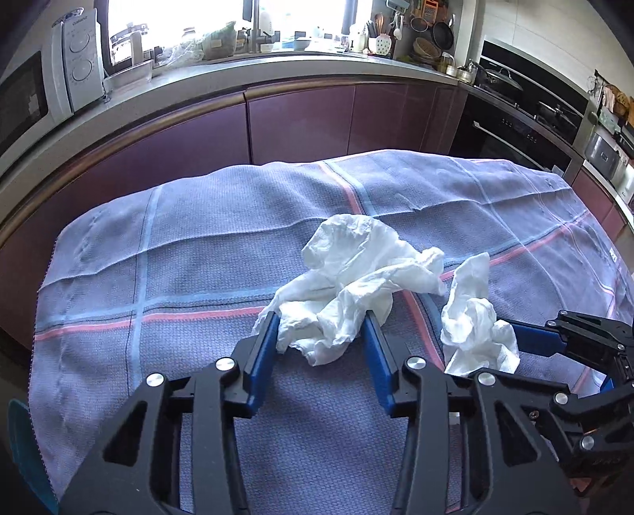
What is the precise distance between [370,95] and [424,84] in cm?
43.6

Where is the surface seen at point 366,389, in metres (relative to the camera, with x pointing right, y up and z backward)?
(0.022, -0.064, -0.101)

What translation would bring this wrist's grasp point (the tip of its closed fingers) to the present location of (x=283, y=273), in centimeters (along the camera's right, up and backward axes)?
(-2.1, 2.5, -0.6)

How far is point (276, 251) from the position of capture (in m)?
0.146

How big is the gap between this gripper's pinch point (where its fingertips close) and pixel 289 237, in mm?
55

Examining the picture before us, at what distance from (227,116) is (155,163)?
0.501ft

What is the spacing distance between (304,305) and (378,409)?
2.49 inches

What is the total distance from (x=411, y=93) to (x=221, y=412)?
1067 millimetres

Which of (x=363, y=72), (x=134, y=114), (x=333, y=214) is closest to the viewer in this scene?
(x=333, y=214)

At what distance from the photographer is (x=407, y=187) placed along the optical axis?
0.200 meters

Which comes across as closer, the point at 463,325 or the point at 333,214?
the point at 463,325

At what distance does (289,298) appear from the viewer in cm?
12.1

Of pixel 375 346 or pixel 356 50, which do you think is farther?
pixel 356 50

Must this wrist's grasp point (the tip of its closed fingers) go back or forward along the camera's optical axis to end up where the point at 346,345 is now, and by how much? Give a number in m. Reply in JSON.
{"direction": "back", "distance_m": 0.024}

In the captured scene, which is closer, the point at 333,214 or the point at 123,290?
the point at 123,290

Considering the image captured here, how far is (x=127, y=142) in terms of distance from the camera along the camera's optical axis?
25.1cm

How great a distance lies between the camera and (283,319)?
0.110 metres

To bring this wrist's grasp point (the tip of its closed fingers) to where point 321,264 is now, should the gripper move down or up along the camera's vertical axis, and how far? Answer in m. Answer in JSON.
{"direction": "up", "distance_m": 0.030}

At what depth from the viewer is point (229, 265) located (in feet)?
0.442

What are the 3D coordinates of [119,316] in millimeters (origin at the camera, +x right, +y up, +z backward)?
(-117, -36, -101)

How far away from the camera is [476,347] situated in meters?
0.100

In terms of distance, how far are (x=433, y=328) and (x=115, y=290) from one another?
0.196m

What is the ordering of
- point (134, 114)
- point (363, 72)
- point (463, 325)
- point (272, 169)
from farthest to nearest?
point (363, 72), point (134, 114), point (272, 169), point (463, 325)

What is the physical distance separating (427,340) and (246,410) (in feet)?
0.327

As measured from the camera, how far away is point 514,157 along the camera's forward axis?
1023 mm

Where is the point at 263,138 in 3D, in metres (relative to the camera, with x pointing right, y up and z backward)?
(-0.119, 0.244, -0.456)

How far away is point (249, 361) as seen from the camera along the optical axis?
80 mm
